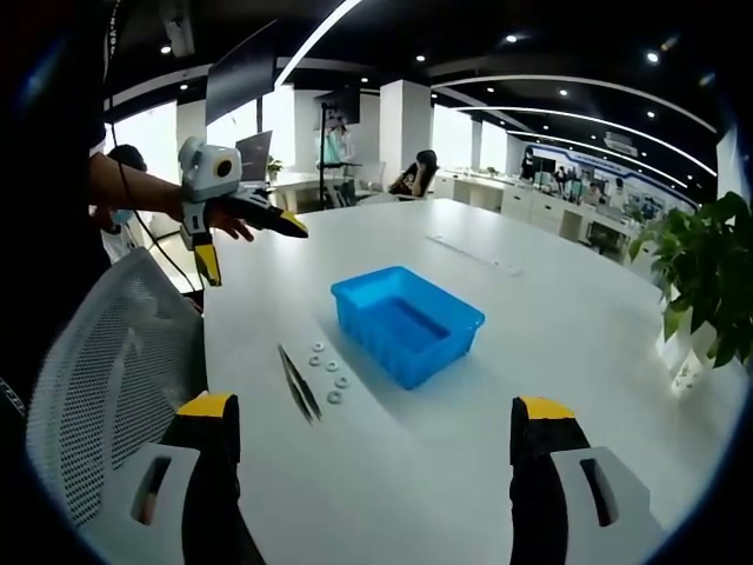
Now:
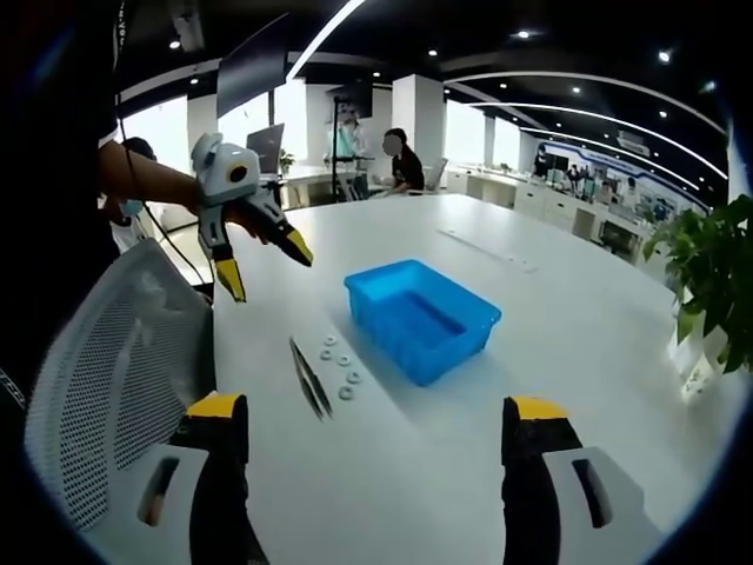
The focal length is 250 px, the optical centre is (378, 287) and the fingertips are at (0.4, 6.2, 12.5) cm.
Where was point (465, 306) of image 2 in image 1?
[450, 311]
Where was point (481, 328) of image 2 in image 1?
[466, 332]
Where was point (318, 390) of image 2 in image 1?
[307, 394]
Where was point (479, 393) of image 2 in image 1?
[464, 396]
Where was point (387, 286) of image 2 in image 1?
[374, 293]
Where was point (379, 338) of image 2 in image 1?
[366, 344]
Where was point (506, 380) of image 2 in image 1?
[492, 382]
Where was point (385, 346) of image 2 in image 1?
[372, 351]
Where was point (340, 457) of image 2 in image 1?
[330, 459]
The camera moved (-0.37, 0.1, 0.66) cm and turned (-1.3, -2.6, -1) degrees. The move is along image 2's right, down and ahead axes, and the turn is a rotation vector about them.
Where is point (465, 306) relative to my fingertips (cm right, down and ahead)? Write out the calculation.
Same point in image 1: (450, 311)
Lens distortion: small
Without the rotation = (450, 311) rotated by (1.3, 2.6, 1) degrees = (462, 307)
Disparity in x = 462 - 465 = -3 px, too small to triangulate
Depth ≈ 30.2 cm
Right of the camera ≈ 10.9 cm
Down from the camera ≈ 2.4 cm
Offset = (right, down, depth) - fingertips = (10.9, 2.4, 30.2) - (0.4, 6.2, 12.5) = (10.5, -3.8, 17.7) cm
Between the fingers? no
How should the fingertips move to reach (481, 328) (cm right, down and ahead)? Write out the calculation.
Same point in image 1: (466, 332)
Lens distortion: small
Without the rotation = (466, 332) rotated by (1.3, 2.6, 1) degrees = (478, 329)
Disparity in x = 478 - 481 = -3 px, too small to triangulate
Depth ≈ 24.0 cm
Right of the camera ≈ 10.6 cm
Down from the camera ≈ 4.3 cm
Offset = (right, down, depth) - fingertips = (10.6, 4.3, 24.0) - (0.4, 6.2, 12.5) = (10.2, -1.9, 11.5) cm
Between the fingers? no
